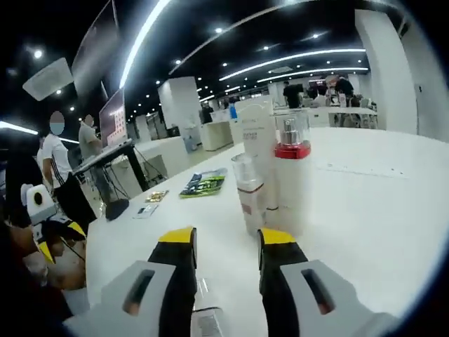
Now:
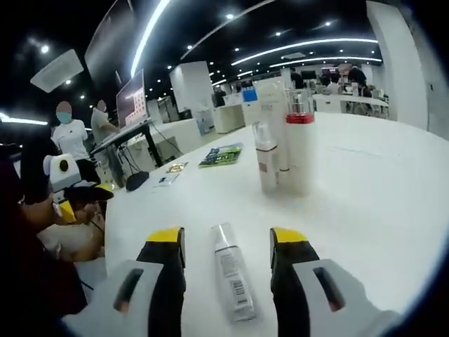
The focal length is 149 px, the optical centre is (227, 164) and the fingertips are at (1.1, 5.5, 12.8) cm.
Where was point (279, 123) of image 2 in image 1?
[266, 155]
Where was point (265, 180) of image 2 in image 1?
[250, 222]
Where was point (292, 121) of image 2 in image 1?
[283, 155]
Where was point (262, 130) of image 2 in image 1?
[244, 167]
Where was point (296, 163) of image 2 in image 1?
[287, 204]
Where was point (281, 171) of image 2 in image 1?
[269, 210]
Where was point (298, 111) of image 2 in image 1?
[290, 142]
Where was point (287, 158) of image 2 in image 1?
[276, 196]
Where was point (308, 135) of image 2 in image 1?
[303, 171]
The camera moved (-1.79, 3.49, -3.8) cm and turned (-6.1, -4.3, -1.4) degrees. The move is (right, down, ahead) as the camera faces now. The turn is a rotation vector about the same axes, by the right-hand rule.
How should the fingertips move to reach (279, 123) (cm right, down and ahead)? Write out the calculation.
In image 1: (266, 155)
Lens distortion: too large to triangulate
Depth ~ 20.8 cm
Right of the camera ~ 7.9 cm
Down from the camera ~ -6.3 cm
From the fingertips = (right, down, depth) - fingertips = (7.9, -6.3, 20.8) - (1.1, 5.5, 12.8) = (6.8, -11.8, 8.0) cm
Between the fingers? no
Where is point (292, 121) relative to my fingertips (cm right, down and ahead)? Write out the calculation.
In image 1: (283, 155)
Lens distortion: too large to triangulate
Depth ~ 18.4 cm
Right of the camera ~ 9.0 cm
Down from the camera ~ -5.9 cm
From the fingertips = (right, down, depth) - fingertips = (9.0, -5.9, 18.4) - (1.1, 5.5, 12.8) = (7.9, -11.4, 5.6) cm
Between the fingers? no
